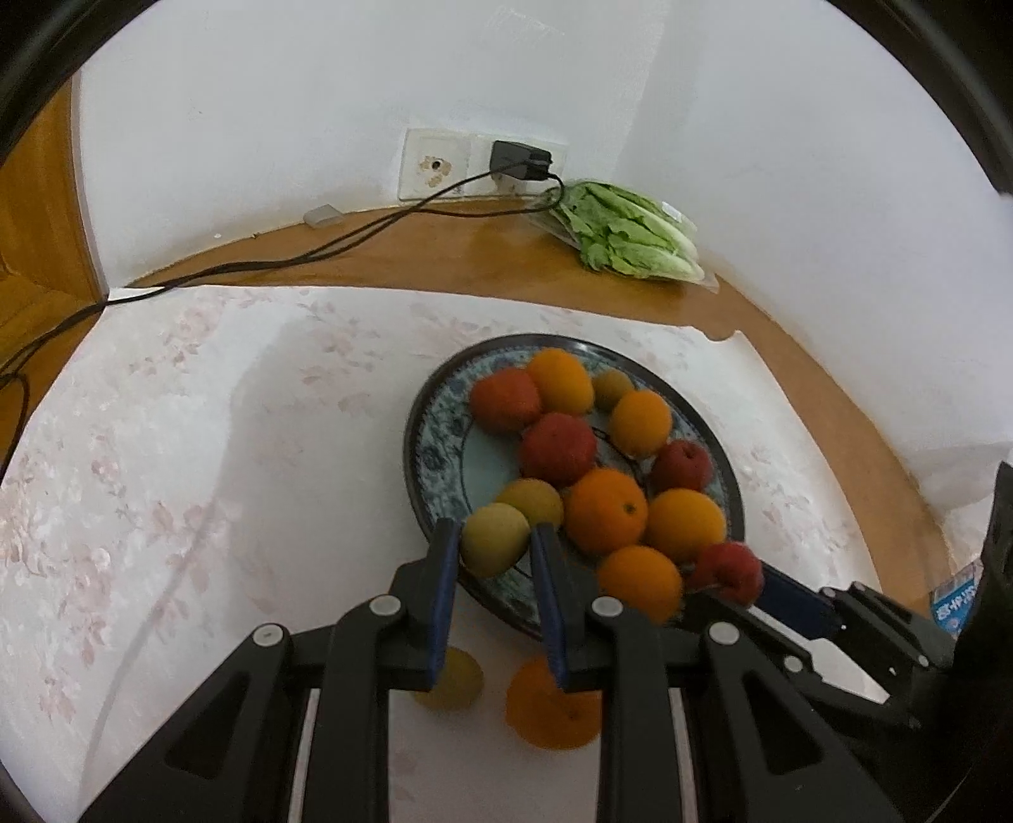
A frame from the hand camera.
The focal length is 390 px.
* **spatial distance the patterned plate seen at x=459, y=467 to the cloth seen at x=206, y=481:** 12 cm
* **the cloth seen at x=206, y=481 range from camera:** 14 cm
* **the round yellow-green fruit seen at x=494, y=535 or the patterned plate seen at x=459, y=467 in front:** the round yellow-green fruit
